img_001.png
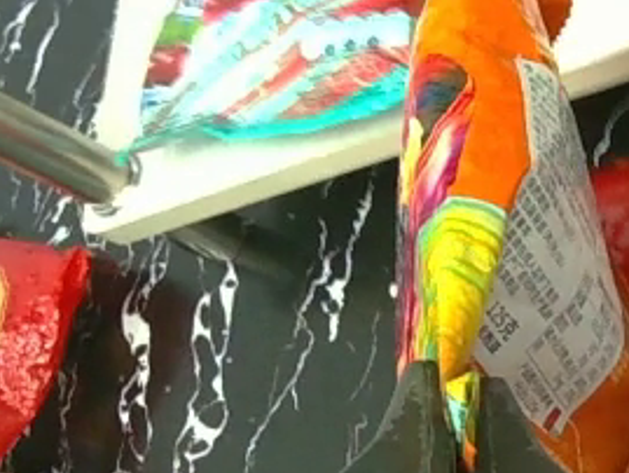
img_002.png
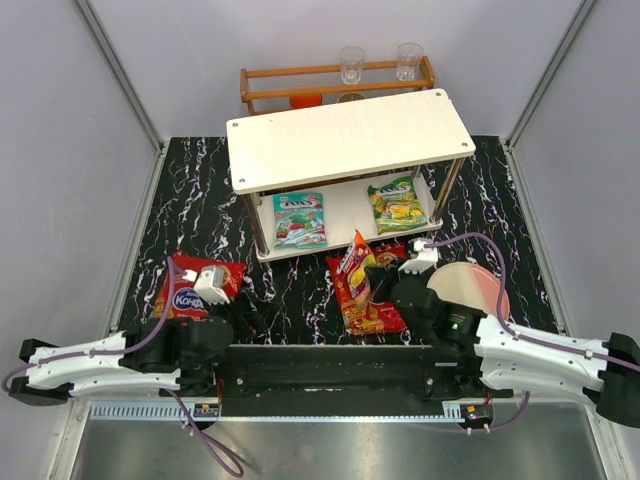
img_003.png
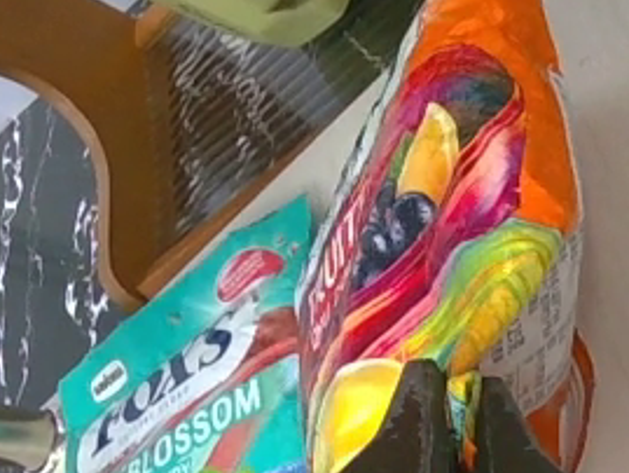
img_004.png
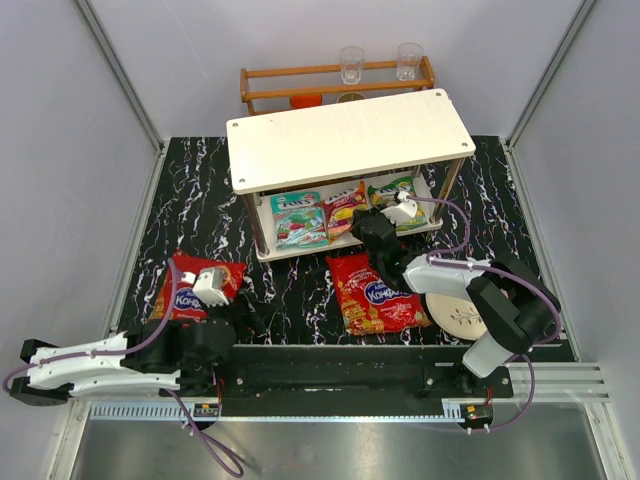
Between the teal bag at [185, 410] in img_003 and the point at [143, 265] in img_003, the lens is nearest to the teal bag at [185, 410] in img_003.
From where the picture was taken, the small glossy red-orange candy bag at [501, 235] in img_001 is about 13 centimetres away.
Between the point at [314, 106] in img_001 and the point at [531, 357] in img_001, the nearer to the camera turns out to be the point at [531, 357] in img_001.
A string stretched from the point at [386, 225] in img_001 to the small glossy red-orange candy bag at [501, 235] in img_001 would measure 25 centimetres.
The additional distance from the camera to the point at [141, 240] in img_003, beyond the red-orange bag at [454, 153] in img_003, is 32 centimetres.
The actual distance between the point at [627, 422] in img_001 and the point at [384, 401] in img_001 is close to 19 centimetres.
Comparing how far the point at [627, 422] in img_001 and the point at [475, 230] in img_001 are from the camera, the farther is the point at [627, 422] in img_001.
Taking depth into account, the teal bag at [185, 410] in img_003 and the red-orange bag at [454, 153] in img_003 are 16 centimetres apart.
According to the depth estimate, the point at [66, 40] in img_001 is 62 centimetres from the camera.
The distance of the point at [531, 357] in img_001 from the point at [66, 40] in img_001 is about 54 centimetres.
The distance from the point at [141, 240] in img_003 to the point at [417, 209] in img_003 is 34 centimetres.
